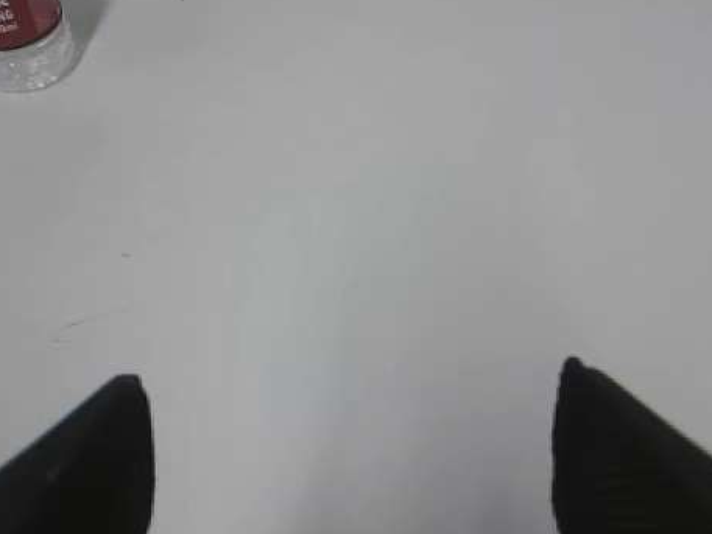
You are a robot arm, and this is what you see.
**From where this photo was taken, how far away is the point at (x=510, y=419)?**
36 centimeters.

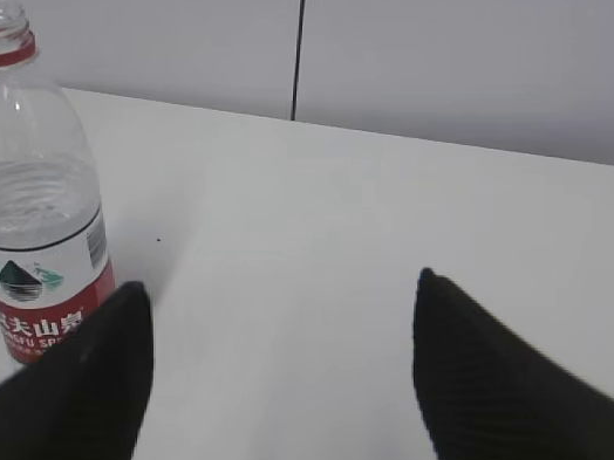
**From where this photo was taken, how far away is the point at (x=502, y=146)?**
63 centimeters.

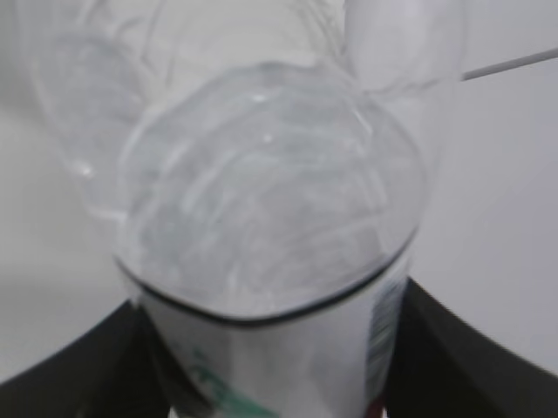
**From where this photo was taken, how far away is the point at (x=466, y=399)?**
6 centimeters.

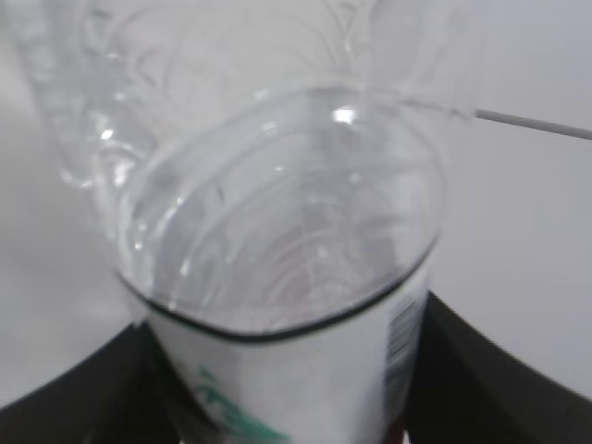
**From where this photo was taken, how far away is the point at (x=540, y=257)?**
26 centimeters.

